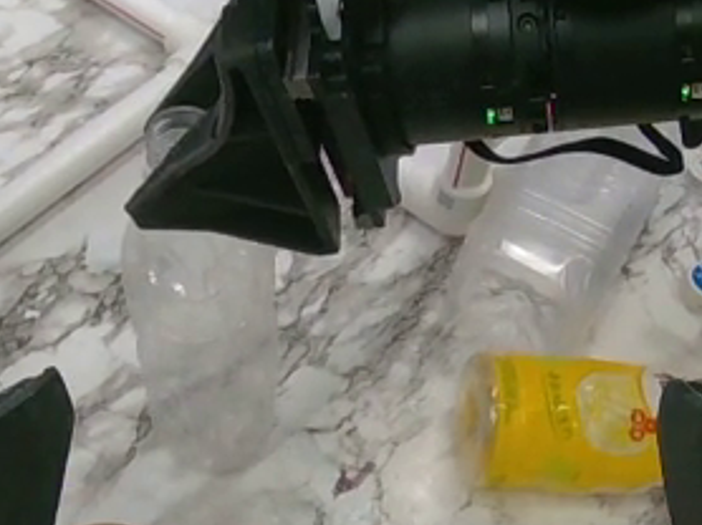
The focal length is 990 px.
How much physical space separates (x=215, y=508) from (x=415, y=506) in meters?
0.10

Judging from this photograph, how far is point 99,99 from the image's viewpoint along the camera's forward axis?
0.65 m

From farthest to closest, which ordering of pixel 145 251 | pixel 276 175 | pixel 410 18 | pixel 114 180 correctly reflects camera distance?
1. pixel 114 180
2. pixel 145 251
3. pixel 276 175
4. pixel 410 18

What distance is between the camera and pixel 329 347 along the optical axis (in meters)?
0.56

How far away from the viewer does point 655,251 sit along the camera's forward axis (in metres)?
0.62

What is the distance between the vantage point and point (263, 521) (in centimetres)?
49.8

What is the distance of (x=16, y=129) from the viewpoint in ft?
2.07

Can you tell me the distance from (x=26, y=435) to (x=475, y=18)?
0.19 metres

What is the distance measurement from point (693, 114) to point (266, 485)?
305mm

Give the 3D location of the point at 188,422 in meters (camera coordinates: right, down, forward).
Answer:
(-0.076, 0.076, 0.470)

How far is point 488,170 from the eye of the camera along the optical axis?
1.863 ft

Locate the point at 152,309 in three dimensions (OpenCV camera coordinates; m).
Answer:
(-0.078, 0.019, 0.395)

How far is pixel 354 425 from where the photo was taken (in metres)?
0.53

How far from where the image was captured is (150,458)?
0.51 meters

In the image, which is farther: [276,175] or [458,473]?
[458,473]

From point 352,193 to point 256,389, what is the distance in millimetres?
162

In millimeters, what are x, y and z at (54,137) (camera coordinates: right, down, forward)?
(-185, -78, 630)

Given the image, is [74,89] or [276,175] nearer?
[276,175]

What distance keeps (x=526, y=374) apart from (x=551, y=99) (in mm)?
224

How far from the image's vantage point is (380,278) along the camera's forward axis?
1.938ft

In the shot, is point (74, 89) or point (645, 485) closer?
point (645, 485)

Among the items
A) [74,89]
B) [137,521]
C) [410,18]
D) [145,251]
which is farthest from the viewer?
[74,89]

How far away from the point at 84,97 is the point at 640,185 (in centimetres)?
35.6
